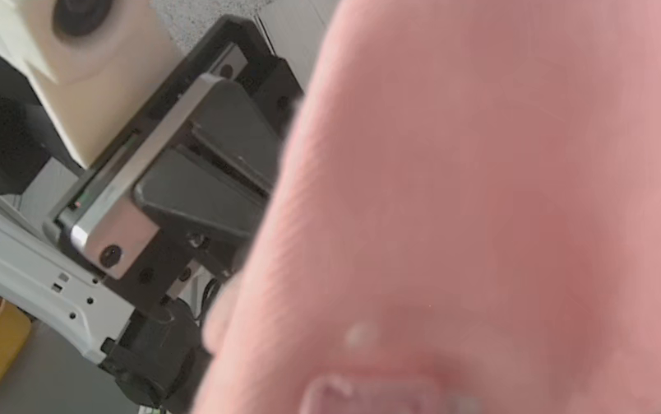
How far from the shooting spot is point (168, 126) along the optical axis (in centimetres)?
17.7

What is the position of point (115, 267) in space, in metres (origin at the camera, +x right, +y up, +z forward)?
(-0.070, -0.018, 0.177)

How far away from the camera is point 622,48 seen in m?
0.056

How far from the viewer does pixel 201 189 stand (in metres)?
0.166

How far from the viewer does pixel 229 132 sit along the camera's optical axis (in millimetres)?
172

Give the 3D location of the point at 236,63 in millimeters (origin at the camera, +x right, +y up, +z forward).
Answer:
(-34, 47, 193)

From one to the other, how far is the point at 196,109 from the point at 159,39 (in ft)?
0.084

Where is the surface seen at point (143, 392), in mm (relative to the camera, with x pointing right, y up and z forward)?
(-176, -160, 517)

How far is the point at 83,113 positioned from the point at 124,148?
18 mm

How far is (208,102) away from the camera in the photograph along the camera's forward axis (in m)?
0.175

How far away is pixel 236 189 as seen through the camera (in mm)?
166

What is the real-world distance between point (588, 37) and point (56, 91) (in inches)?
5.70

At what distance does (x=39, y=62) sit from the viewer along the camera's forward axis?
0.131 m

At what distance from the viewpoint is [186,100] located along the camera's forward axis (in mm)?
180

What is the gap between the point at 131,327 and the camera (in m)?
0.499
